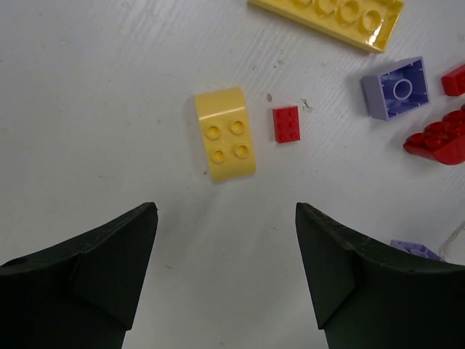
**Which one's nearer to the gripper jaws — the lilac lego at column 396, row 90 or the tiny red lego at column 286, row 127?**
The tiny red lego

**Is the small yellow lego at column 221, row 109 still farther away than 20 centimetres along the line the tool tip is pointing? Reply YES or NO.**
NO

**Which way should the end effector shift to line up with the long yellow lego at column 364, row 23, left or right?**
Right

**remaining TCP advance to the long yellow lego at column 364, row 23 in cm? Spell it out.**
Eleven centimetres

